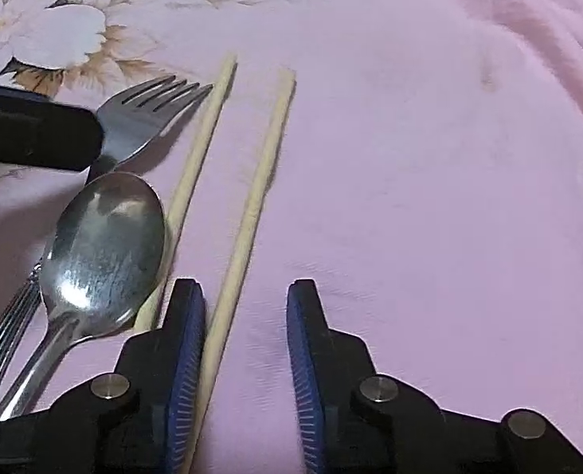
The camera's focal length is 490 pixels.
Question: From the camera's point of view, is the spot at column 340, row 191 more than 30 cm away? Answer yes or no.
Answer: No

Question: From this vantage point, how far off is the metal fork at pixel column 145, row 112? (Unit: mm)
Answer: 159 mm

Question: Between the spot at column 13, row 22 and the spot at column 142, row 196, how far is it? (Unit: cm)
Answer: 14.0 cm

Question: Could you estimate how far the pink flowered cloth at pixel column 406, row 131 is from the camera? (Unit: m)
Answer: 0.178 m

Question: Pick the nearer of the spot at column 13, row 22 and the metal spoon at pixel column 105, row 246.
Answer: The metal spoon at pixel column 105, row 246

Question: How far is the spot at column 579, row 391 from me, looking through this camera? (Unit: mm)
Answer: 124 mm

